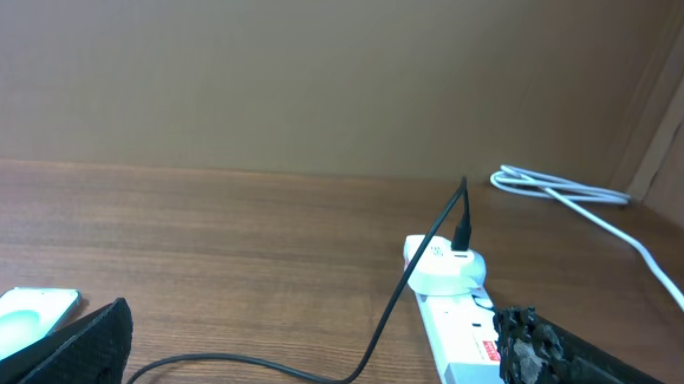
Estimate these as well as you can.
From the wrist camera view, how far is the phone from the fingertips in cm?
34.1 cm.
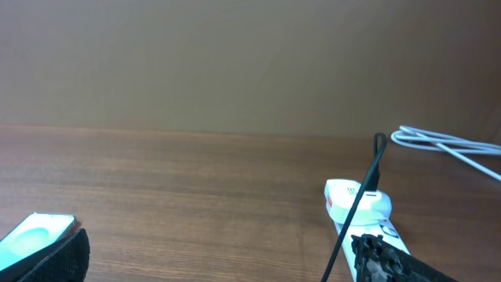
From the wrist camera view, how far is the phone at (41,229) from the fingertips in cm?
34.4 cm.
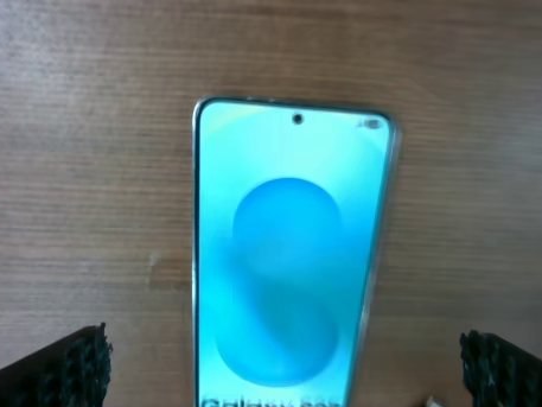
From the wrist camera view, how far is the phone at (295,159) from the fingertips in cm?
6.8 cm.
